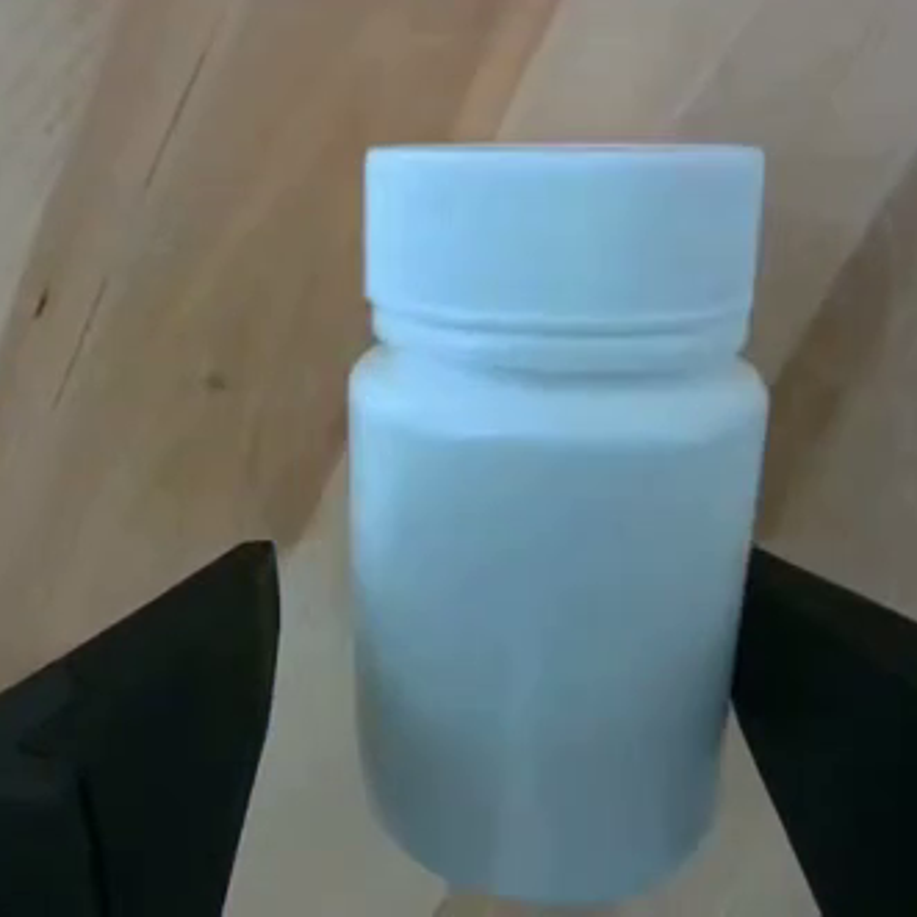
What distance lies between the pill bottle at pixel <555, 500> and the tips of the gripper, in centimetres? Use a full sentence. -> Distance from the claw tips to the pill bottle at pixel <555, 500> is estimated at 3.2 centimetres.
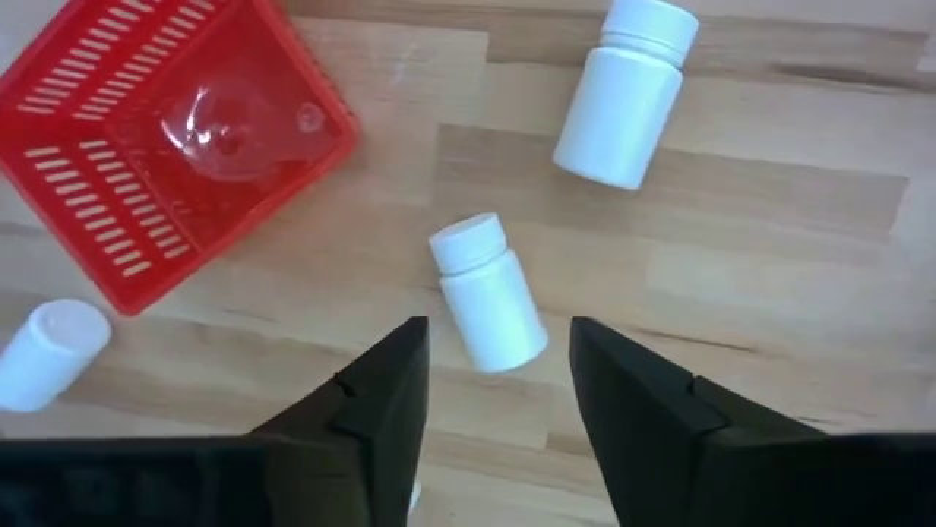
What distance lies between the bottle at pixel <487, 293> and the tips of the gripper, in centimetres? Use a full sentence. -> Distance from the claw tips to the bottle at pixel <487, 293> is estimated at 11.1 centimetres.
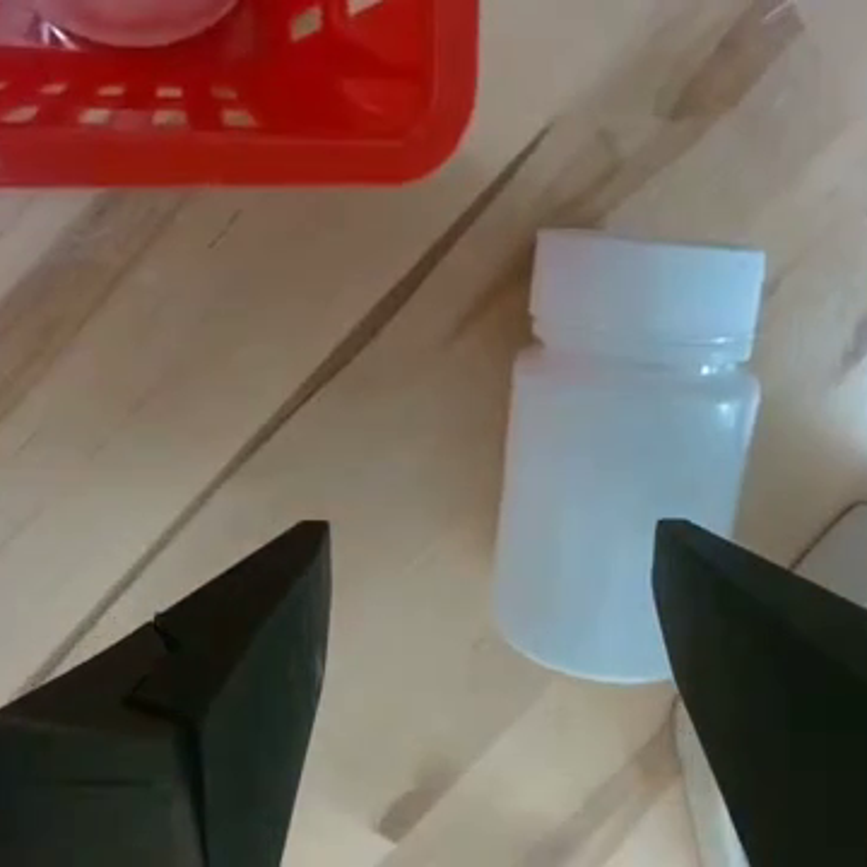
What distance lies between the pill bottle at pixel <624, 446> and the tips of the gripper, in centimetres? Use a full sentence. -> Distance from the claw tips to the pill bottle at pixel <624, 446> is estimated at 2.5 centimetres.
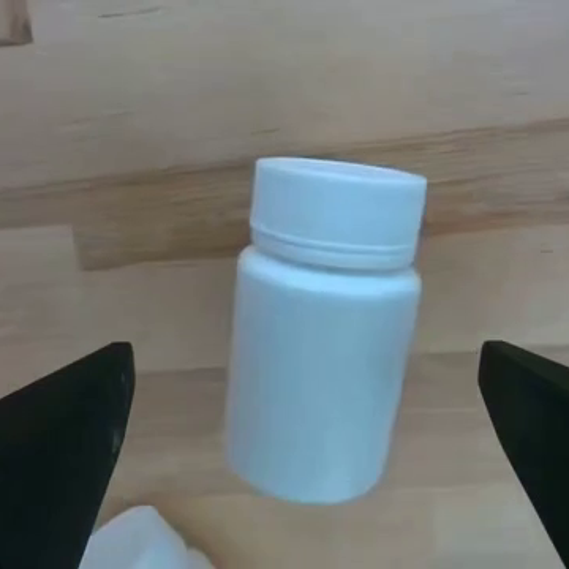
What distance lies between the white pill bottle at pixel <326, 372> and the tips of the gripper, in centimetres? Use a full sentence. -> Distance from the claw tips to the white pill bottle at pixel <326, 372> is estimated at 0.7 centimetres.
